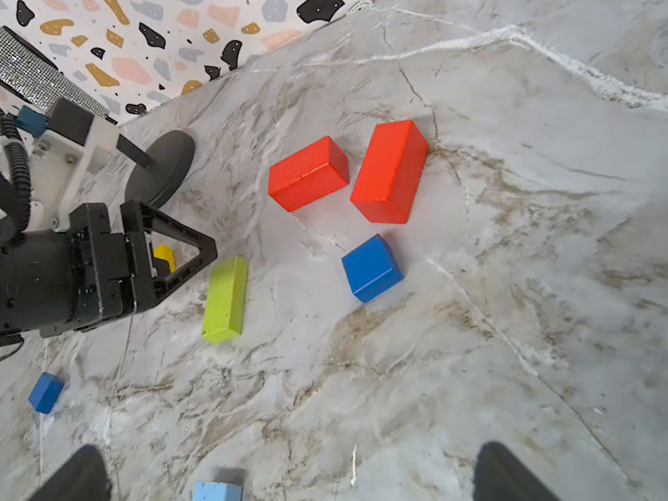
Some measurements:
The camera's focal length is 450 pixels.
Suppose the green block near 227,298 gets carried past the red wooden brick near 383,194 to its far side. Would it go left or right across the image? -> right
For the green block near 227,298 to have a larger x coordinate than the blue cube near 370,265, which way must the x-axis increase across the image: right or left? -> left
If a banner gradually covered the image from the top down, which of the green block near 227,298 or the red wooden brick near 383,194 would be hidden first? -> the red wooden brick
